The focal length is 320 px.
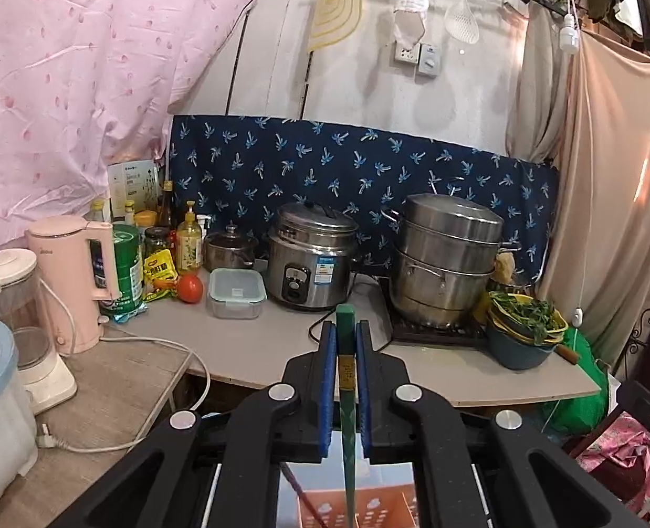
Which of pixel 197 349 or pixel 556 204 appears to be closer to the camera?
pixel 197 349

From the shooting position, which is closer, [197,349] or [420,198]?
[197,349]

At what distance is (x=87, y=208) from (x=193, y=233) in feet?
1.137

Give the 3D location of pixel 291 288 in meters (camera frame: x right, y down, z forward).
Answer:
(-0.090, 0.066, 0.852)

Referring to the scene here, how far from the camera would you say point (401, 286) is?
833 mm

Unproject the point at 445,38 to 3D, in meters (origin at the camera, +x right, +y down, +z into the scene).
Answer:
(0.451, -0.863, 0.951)

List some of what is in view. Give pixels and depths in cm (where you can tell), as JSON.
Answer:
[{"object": "pink kettle", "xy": [74, 272], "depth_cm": 46.2}, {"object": "rice cooker", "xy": [310, 262], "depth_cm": 83.1}, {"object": "lidded box", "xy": [234, 294], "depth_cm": 78.7}, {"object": "dark red chopstick", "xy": [305, 503], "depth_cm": 28.2}, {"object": "green chopstick", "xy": [347, 435]}, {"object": "steel steamer pot", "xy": [443, 262], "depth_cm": 73.9}]

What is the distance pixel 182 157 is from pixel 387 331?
91.3cm

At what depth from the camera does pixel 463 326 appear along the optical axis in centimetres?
82.7

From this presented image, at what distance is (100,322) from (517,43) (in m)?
1.682

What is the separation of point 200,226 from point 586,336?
163.8cm

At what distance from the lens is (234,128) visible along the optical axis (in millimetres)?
1000

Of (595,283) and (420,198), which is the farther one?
(595,283)

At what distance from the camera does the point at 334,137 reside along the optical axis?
3.262 ft

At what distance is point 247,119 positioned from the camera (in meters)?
0.987

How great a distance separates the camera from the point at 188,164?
106.2 centimetres

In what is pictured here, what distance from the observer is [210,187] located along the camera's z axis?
1101 millimetres

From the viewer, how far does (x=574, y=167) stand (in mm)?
844
